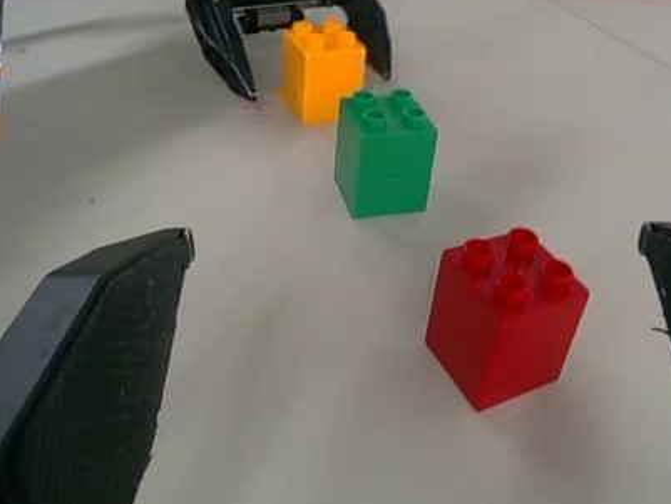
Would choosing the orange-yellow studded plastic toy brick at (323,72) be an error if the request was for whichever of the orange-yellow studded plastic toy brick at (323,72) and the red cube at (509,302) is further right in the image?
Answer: Yes.
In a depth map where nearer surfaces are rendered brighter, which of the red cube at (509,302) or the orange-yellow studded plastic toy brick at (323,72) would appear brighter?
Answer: The red cube.
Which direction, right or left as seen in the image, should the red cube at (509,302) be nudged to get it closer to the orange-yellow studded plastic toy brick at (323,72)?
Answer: Left.
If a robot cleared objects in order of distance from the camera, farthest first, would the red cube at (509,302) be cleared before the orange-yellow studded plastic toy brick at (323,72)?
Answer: No.
